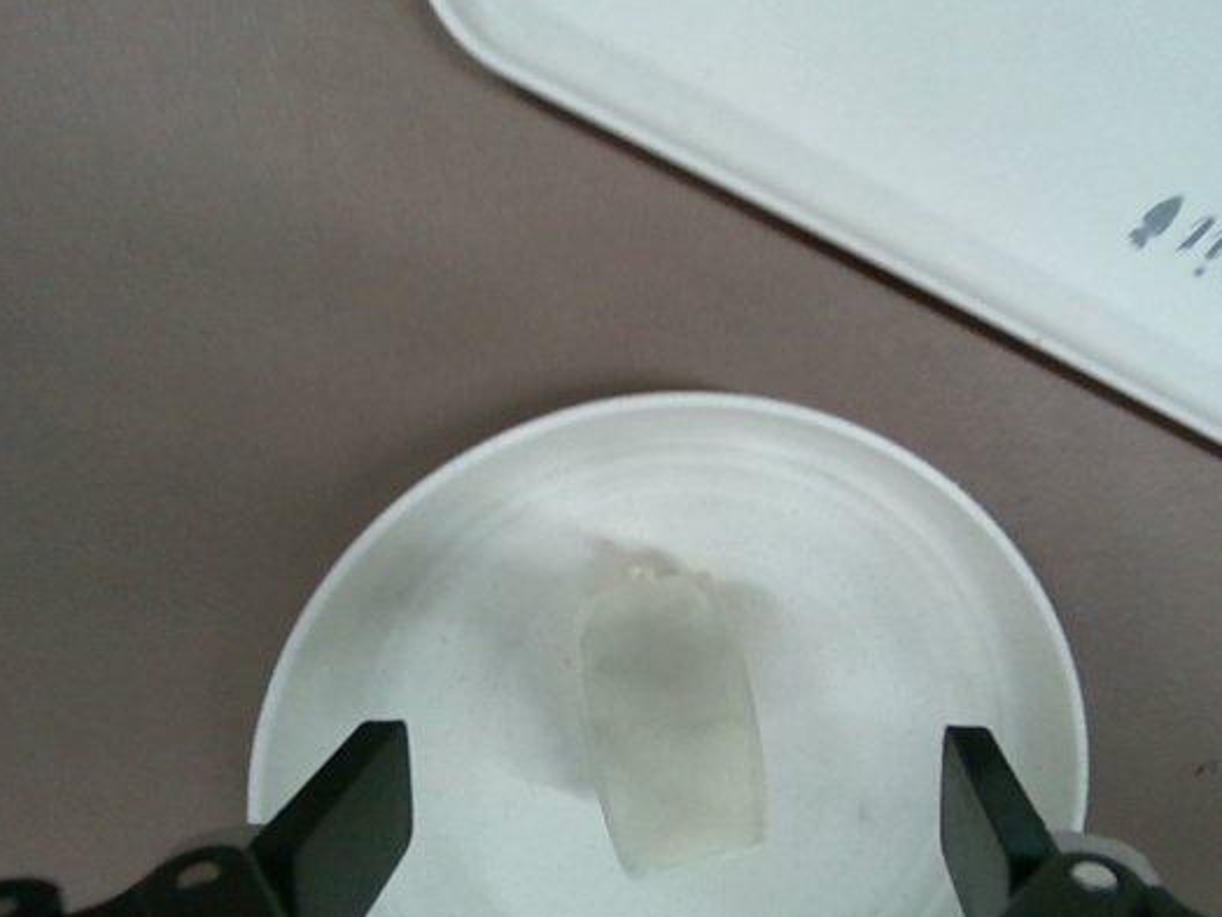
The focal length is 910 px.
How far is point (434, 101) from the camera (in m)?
0.208
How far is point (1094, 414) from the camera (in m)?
0.236
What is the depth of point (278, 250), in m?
0.208
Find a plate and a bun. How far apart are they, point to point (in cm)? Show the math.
Plate: at (887, 568), depth ≈ 22.6 cm
Bun: at (668, 719), depth ≈ 22.1 cm
Gap across the image ≈ 6.5 cm
Depth gap = 22.6 − 22.1 = 0.5 cm
Distance = √(gap across the image² + depth gap²) = √(6.5² + 0.5²) = 6.5 cm
